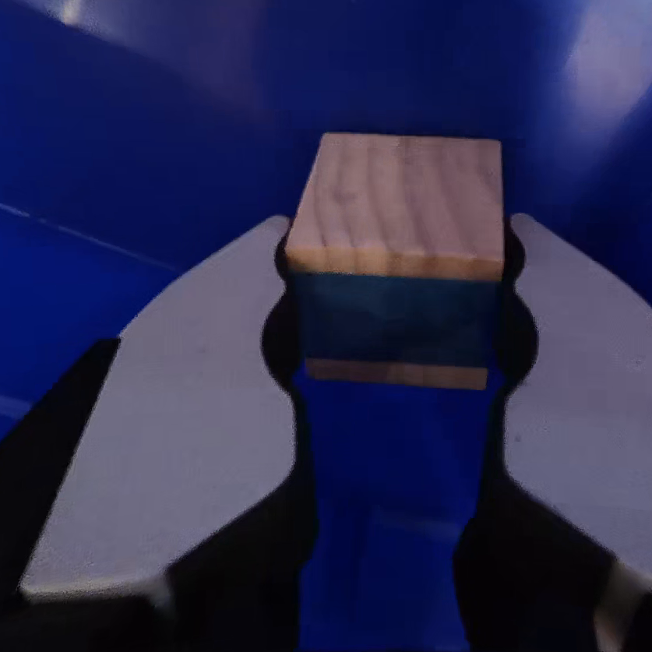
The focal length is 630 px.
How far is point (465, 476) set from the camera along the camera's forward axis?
0.17m

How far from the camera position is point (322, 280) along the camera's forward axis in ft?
0.38

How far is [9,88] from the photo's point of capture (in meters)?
0.14

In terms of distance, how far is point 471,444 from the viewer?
173 millimetres

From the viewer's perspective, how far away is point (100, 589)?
67mm

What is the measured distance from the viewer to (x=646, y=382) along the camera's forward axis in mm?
80

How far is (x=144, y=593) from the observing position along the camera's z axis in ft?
0.22

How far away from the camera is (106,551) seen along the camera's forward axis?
0.230 ft

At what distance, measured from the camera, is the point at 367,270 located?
0.11 metres
